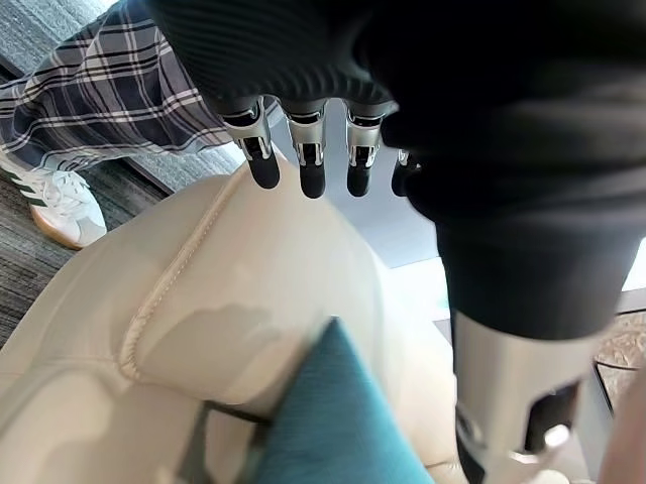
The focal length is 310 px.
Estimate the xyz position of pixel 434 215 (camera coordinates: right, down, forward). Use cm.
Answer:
(2.0, -0.9, 6.1)

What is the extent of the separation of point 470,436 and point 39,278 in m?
0.687

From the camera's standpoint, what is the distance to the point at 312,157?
0.558 feet

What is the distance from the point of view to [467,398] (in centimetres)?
7.3

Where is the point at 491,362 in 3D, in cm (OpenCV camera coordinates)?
(3.3, 2.1, 6.5)

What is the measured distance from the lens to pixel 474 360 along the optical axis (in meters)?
0.068

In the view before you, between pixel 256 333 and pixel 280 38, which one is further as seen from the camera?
pixel 256 333

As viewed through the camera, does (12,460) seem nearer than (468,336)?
No

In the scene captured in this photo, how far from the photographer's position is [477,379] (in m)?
0.068

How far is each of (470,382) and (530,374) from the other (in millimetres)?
13

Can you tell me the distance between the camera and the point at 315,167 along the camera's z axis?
17.6 centimetres

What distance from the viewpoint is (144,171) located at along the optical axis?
2.383 feet

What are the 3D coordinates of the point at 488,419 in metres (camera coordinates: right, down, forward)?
(0.035, 0.035, 0.070)

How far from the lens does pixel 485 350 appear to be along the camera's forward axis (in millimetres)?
65

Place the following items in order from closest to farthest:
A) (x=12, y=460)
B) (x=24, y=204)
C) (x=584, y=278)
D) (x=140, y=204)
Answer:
1. (x=584, y=278)
2. (x=12, y=460)
3. (x=24, y=204)
4. (x=140, y=204)

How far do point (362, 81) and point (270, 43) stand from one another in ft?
0.074

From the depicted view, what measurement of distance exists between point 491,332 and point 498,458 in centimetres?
3.3

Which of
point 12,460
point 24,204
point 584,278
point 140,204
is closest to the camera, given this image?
point 584,278

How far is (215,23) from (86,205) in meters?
0.668

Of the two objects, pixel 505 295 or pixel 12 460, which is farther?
pixel 12 460

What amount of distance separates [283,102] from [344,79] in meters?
0.058

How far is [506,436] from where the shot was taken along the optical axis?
0.070 meters

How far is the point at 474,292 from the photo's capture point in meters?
0.062
